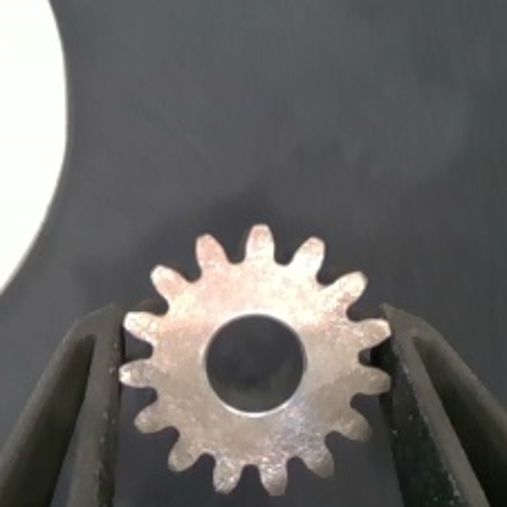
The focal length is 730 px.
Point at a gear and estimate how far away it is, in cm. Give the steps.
Position in the image: (252, 286)
Edge pixels: (250, 464), (261, 224)
Size in pixels = sqrt((261 - 250)**2 + (464 - 224)**2) = 240 px
Actual size ~ 3.6 cm
Depth = focal length * actual size / size in pixels = 730 * 3.6 / 240 = 10.9 cm
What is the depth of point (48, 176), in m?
0.17
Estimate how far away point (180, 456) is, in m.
0.11
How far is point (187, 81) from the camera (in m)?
0.18
